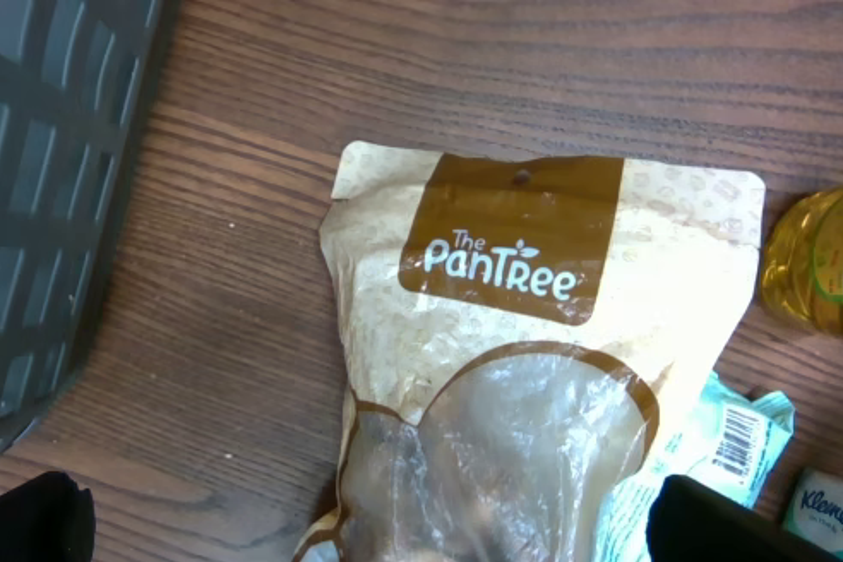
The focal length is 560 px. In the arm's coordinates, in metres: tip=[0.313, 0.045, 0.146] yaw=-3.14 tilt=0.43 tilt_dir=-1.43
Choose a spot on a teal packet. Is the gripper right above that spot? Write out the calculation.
Teal packet: at (720, 448)
Where the gripper would land: (369, 392)
Gap right in the image ≈ 0.137 m
Gap up in the image ≈ -0.023 m
Image right, in the arm's axes = (cos(yaw), sin(yaw)) = (cos(-3.14), sin(-3.14)) = (-1.000, -0.002)
Image up, in the arm's axes = (-sin(yaw), cos(yaw)) = (0.002, -1.000)
Move = gap right × image right + gap up × image up = 0.137 × (-1.000, -0.002) + (-0.023) × (0.002, -1.000) = (-0.137, 0.023) m
Target = tip + move = (0.313, 0.045) + (-0.137, 0.023) = (0.176, 0.068) m
Distance to move = √((-0.137)² + 0.023²) = 0.139 m
Lined up (within 0.02 m)? 0.139 ≥ 0.02, so no
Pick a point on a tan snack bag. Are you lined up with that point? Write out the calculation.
Tan snack bag: at (542, 276)
Where the gripper would land: (369, 392)
Gap right in the image ≈ 0.060 m
Gap up in the image ≈ 0.043 m
Image right, in the arm's axes = (cos(yaw), sin(yaw)) = (cos(-3.14), sin(-3.14)) = (-1.000, -0.002)
Image up, in the arm's axes = (-sin(yaw), cos(yaw)) = (0.002, -1.000)
Move = gap right × image right + gap up × image up = 0.060 × (-1.000, -0.002) + 0.043 × (0.002, -1.000) = (-0.060, -0.043) m
Target = tip + move = (0.313, 0.045) + (-0.060, -0.043) = (0.253, 0.002) m
Distance to move = √((-0.060)² + (-0.043)²) = 0.074 m
Lined up (within 0.02 m)? 0.074 ≥ 0.02, so no
